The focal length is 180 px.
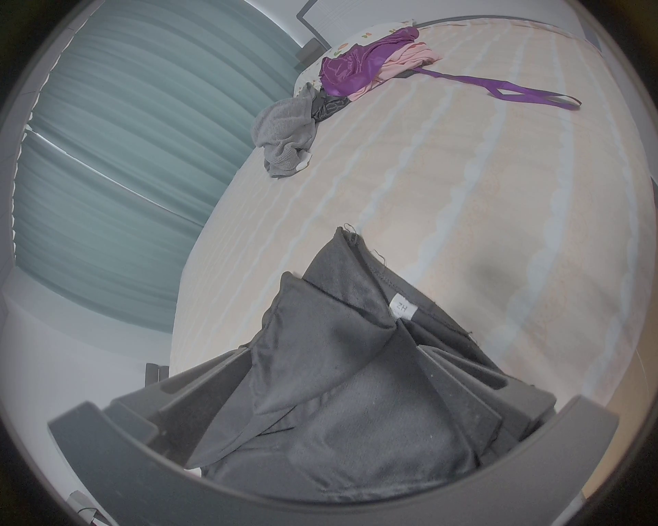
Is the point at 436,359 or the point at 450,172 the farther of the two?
the point at 450,172

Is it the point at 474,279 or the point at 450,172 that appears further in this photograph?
the point at 450,172

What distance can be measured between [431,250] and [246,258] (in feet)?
1.061

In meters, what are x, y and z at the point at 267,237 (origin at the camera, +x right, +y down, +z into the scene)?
(-0.109, -0.045, 0.305)

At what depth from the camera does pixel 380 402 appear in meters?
0.096

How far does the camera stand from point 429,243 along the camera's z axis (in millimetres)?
128

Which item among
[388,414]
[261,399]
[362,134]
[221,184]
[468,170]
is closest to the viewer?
[388,414]

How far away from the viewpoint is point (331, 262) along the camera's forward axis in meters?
0.166

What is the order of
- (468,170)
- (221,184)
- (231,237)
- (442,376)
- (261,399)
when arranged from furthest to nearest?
(221,184), (231,237), (261,399), (468,170), (442,376)

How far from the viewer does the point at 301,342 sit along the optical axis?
6.38 inches

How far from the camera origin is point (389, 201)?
6.53 inches

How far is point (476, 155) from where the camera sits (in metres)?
0.117

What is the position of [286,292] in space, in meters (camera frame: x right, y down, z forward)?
(-0.048, 0.033, 0.199)

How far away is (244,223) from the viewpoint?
42.5 cm

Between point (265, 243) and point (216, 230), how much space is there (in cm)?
57.2

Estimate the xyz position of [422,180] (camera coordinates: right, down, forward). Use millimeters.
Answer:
(90, -78, 149)

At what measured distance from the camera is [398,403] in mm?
89

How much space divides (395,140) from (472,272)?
0.185 meters

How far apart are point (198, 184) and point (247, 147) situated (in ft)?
1.685

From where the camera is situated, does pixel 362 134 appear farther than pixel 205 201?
No

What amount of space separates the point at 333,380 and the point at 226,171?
5.384 ft

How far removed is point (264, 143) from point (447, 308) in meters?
0.423

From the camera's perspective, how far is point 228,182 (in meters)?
1.300
